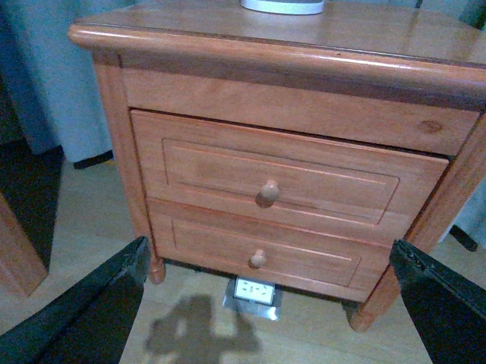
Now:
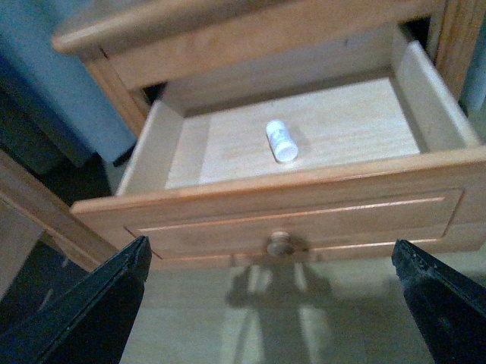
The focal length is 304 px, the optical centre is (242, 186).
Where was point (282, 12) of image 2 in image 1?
[313, 98]
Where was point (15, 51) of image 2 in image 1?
[21, 19]
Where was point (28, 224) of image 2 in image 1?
out of view
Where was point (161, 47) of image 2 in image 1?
[182, 80]
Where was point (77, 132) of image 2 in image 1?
[50, 119]
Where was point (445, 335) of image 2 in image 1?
on the gripper
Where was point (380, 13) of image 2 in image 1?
[400, 135]
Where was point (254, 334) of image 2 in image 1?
out of view
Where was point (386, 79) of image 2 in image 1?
hidden
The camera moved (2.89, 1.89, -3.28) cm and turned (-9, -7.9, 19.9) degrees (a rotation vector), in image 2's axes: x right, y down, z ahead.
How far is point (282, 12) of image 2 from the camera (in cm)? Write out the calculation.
Same point in image 1: (313, 98)
Lens distortion: small
Without the rotation = (313, 98) rotated by (9, 7.9, -19.9) degrees = (317, 10)
Disparity in x = 317 − 282 = 35 px
Pixels from centre = 317 − 242 = 75 px
Depth = (focal length × move right − pixels from centre × move ahead) / disparity = (304 × 2.89 − 75 × (-3.28)) / 35 = (878.56 − (-246)) / 35 = 1124.56 / 35 = 32.1 cm
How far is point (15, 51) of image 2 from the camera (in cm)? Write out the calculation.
Same point in image 1: (21, 19)
Lens distortion: small
Without the rotation = (21, 19) rotated by (9, 7.9, -19.9) degrees = (16, 53)
Disparity in y = 53 − 51 = 2 px, too small to triangulate
Estimated depth ≈ 66.5 cm
